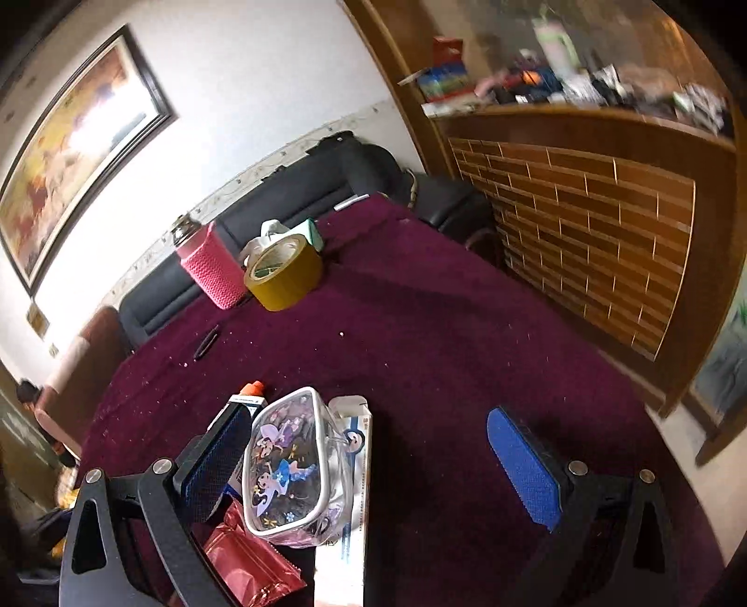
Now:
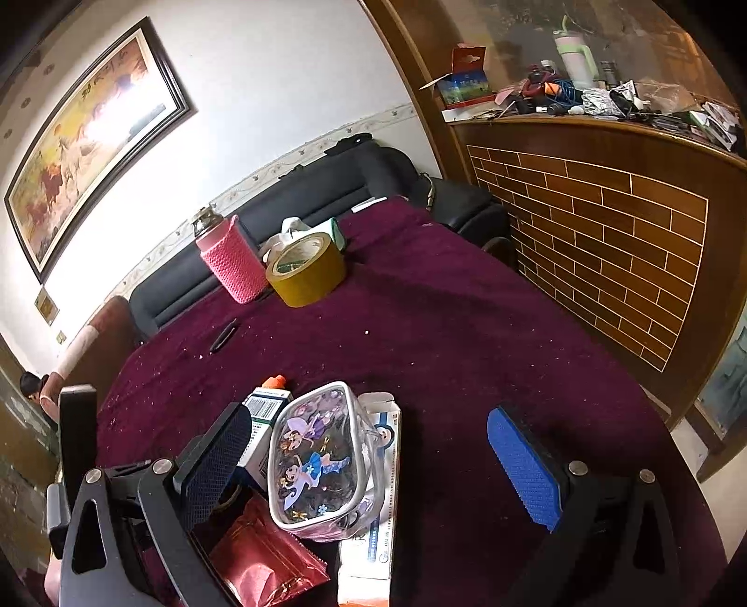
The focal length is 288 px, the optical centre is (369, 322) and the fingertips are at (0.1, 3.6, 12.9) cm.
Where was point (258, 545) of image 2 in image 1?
[239, 551]
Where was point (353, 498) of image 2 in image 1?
[317, 506]
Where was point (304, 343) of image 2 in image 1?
[282, 347]
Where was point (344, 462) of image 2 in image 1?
[310, 469]
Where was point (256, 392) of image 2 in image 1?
[232, 400]
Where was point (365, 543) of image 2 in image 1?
[338, 549]
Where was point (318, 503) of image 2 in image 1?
[286, 511]
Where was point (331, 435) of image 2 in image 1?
[299, 442]
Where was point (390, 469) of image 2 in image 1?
[360, 475]
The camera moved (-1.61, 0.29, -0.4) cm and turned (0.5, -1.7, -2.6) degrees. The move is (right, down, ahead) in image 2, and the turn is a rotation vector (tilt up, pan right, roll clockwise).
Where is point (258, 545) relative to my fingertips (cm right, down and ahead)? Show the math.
Same point in image 1: (239, 551)
Lens distortion: too large to triangulate
Estimated depth: about 13.0 cm
Right of the camera: about -7.0 cm
Down from the camera: about 14.1 cm
From the fingertips = (right, down, depth) - fingertips = (-7.0, 14.1, 13.0) - (0.1, 3.6, 12.9) = (-7.1, 10.5, 0.1) cm
Between the fingers? no
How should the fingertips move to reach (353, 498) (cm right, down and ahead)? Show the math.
Same point in image 1: (317, 506)
Lens distortion: too large to triangulate
Estimated depth: about 11.4 cm
Right of the camera: about -0.8 cm
Down from the camera: about 8.1 cm
From the fingertips = (right, down, depth) - fingertips = (-0.8, 8.1, 11.4) - (0.1, 3.6, 12.9) = (-0.9, 4.5, -1.5) cm
Between the fingers? no
